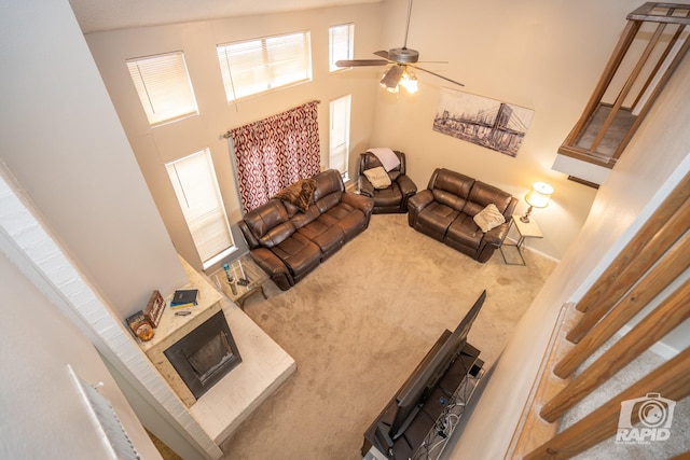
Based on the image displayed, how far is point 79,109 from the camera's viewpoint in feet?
6.08

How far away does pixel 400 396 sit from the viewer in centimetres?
229

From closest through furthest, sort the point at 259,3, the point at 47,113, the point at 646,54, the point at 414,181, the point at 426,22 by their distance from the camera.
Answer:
the point at 47,113
the point at 646,54
the point at 259,3
the point at 426,22
the point at 414,181

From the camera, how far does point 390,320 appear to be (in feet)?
15.4

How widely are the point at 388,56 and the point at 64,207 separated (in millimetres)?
2885

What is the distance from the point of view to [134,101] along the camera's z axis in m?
3.49

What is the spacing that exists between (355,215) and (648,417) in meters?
5.22

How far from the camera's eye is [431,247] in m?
5.84

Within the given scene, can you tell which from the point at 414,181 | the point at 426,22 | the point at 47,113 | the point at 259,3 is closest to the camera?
the point at 47,113

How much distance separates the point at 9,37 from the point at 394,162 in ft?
18.8

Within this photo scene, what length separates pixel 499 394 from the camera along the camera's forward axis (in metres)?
2.10

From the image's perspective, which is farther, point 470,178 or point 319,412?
point 470,178

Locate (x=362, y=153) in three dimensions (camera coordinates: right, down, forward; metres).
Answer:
(0.37, -1.58, 6.66)

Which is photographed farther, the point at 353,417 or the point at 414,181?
the point at 414,181

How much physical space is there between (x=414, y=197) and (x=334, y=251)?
1846 millimetres

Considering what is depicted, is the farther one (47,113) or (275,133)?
(275,133)

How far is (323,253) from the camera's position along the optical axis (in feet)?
17.4

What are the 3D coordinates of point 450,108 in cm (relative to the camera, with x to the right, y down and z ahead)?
(185, -215, 569)

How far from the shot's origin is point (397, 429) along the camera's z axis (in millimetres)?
2645

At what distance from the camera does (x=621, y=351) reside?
778 millimetres

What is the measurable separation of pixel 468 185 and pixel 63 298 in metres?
5.77

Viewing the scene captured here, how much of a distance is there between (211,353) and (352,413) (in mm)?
1725

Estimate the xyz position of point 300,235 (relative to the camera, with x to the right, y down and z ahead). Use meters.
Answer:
(-0.75, 0.09, 5.41)
